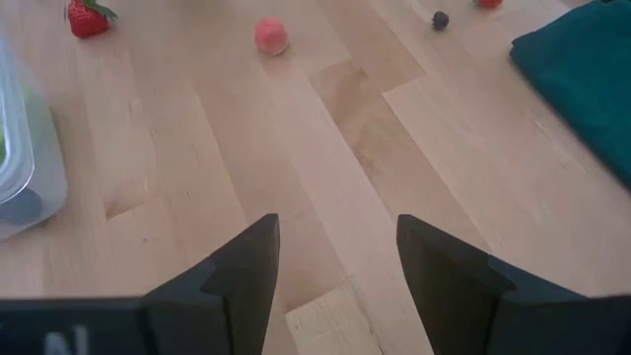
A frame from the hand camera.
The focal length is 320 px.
the depth at the point at 18,108? 19.1 centimetres
Based on this photo, what's the distance between the point at 404,303 and the point at 179,239? 15.7 centimetres
Give me the depth of the point at 179,239. 22.5 centimetres
Checking: how far is the point at 370,97 from my camera right now? 27.0 centimetres
I'd like to know the distance between the point at 370,97 and the point at 479,87. 9.2 centimetres
Tell me the distance between the camera and the point at 58,52. 31.5 centimetres
is the point at 404,303 behind the point at 479,87 depth-wise
Reply YES or NO. NO
